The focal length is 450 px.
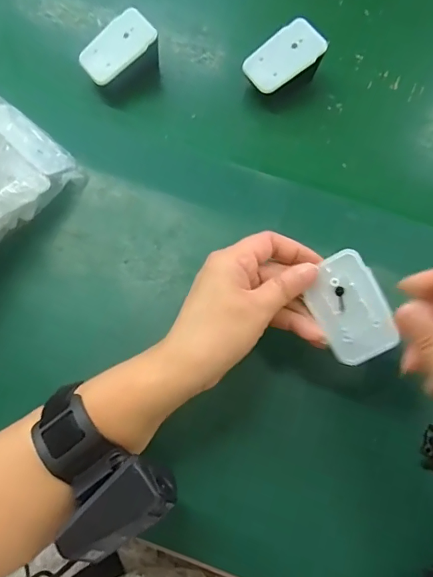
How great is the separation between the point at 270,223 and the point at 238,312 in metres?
0.134

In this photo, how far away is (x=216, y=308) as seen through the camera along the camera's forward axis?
0.264 m

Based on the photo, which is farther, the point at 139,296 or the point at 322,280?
the point at 139,296

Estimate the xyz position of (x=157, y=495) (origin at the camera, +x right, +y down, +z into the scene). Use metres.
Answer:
(-0.031, 0.110, 0.238)

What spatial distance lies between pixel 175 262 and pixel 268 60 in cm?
19.8

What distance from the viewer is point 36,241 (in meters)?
0.351

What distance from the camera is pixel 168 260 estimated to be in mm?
362

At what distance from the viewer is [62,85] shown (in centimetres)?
41.3

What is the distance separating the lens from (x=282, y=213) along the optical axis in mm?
374

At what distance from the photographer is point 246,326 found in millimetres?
264

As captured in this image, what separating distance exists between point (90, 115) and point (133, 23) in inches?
3.34

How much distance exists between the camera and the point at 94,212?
1.207 ft

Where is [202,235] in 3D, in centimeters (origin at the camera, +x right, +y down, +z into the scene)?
(-1.1, -4.4, 36.8)

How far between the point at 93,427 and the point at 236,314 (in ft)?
0.338

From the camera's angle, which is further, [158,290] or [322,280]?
[158,290]

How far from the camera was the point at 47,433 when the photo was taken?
0.256 metres

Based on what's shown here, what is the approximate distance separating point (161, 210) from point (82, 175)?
7.1 centimetres

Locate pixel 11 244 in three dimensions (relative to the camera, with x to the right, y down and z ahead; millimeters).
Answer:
(-157, -33, 341)

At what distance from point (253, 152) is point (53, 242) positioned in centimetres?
18.5

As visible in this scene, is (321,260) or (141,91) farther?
(141,91)

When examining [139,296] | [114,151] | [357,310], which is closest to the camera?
[357,310]

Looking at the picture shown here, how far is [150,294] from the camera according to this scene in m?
0.356

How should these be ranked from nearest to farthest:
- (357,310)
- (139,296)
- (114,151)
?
(357,310)
(139,296)
(114,151)
